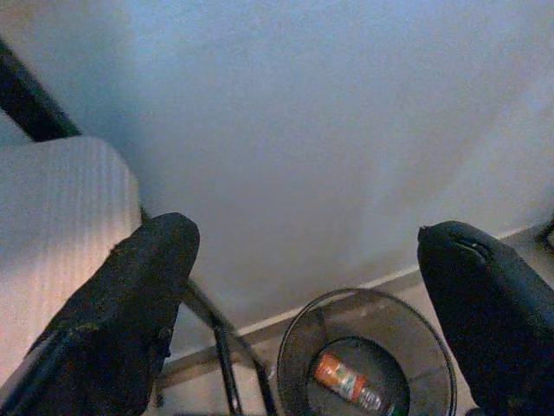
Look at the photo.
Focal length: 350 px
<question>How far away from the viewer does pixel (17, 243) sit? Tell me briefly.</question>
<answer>That's 17.2 cm.</answer>
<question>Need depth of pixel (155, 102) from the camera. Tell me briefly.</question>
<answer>It's roughly 28.0 cm from the lens.</answer>
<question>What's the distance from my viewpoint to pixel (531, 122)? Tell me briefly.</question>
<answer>Pixel (531, 122) sits about 49.7 cm away.</answer>
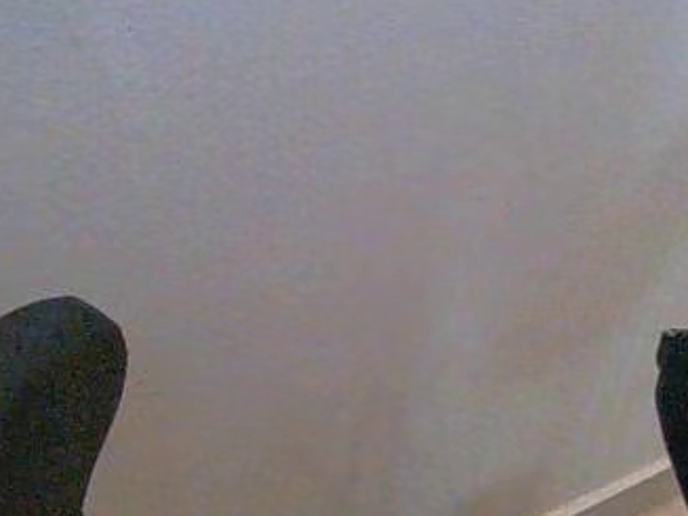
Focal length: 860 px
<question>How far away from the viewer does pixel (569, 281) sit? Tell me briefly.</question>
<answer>That's 49.6 cm.</answer>
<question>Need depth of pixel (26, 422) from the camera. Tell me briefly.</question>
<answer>It's roughly 7.3 cm from the lens.</answer>
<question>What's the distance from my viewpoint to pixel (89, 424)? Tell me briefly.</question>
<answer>Pixel (89, 424) sits about 9.1 cm away.</answer>
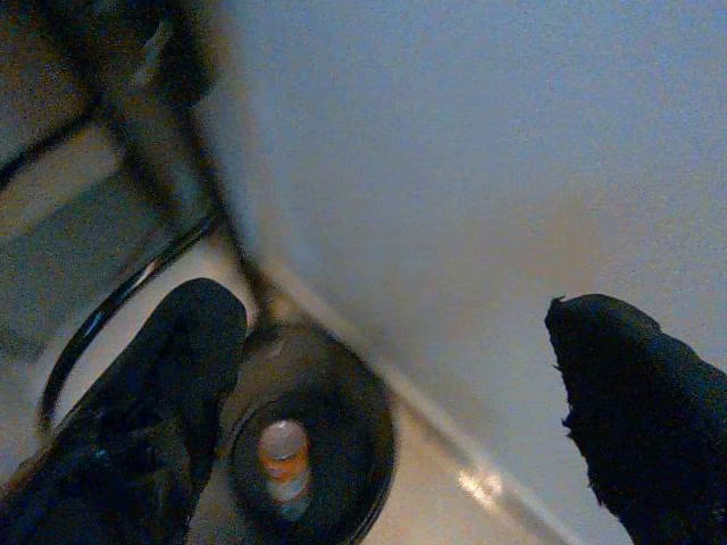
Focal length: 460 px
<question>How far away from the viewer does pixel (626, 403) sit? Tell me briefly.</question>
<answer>That's 7.7 cm.</answer>
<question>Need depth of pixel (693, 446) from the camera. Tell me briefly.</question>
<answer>It's roughly 6.3 cm from the lens.</answer>
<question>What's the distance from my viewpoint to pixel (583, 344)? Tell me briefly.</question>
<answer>Pixel (583, 344) sits about 8.9 cm away.</answer>
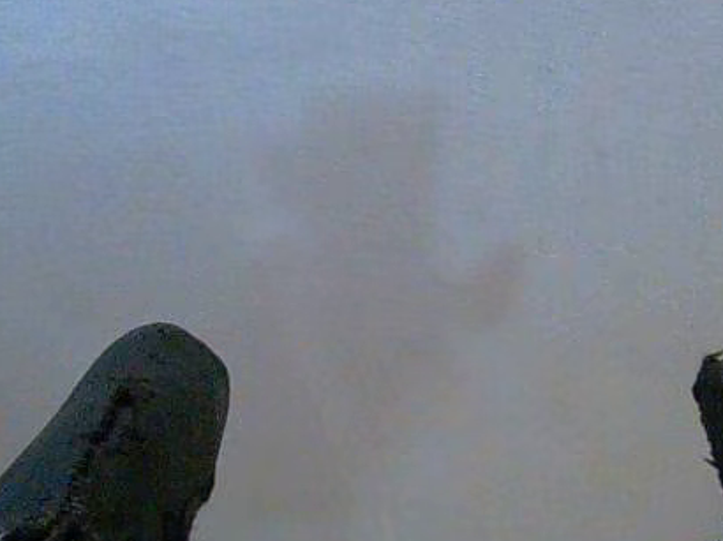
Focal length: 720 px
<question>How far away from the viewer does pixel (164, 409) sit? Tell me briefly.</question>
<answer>That's 8.2 cm.</answer>
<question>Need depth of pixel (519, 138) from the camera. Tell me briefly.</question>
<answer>It's roughly 29.4 cm from the lens.</answer>
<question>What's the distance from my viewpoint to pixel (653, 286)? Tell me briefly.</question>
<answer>Pixel (653, 286) sits about 34.7 cm away.</answer>
